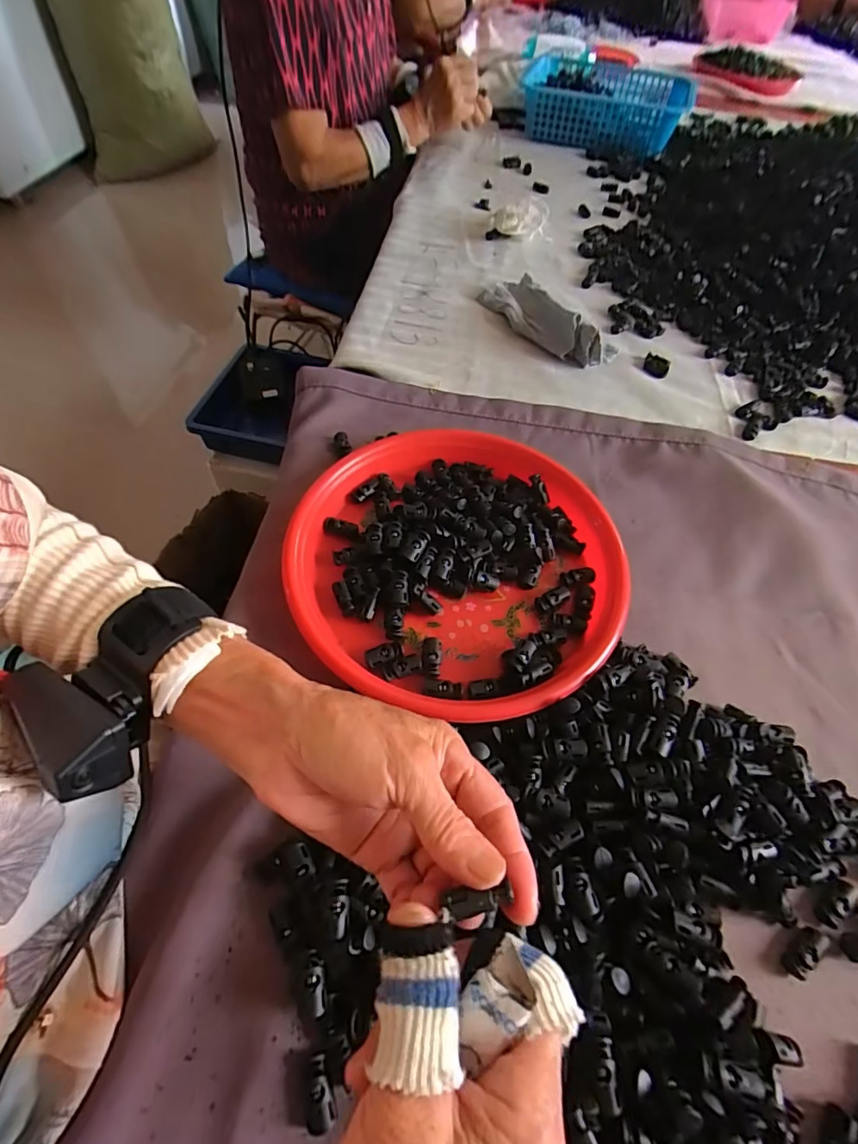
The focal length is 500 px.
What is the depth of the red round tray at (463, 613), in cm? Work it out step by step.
Opposite edges: (281, 576), (629, 576)
Real size ≈ 27.5 cm
Size in the image = 629 - 281 = 348 px
Distance = focal length · real size / size in the image = 500 · 27.5 / 348 = 39.5 cm
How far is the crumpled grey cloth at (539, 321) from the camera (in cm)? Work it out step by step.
Opposite edges: (495, 284), (602, 363)
Real size ≈ 15.5 cm
Size in the image = √((602 - 495)² + (363 - 284)²) = 133 px
Distance = focal length · real size / size in the image = 500 · 15.5 / 133 = 58.3 cm
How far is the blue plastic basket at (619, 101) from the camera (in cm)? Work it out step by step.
Opposite edges: (522, 77), (691, 110)
Real size ≈ 32.0 cm
Size in the image = √((691 - 522)² + (110 - 77)²) = 172 px
Distance = focal length · real size / size in the image = 500 · 32.0 / 172 = 93.0 cm
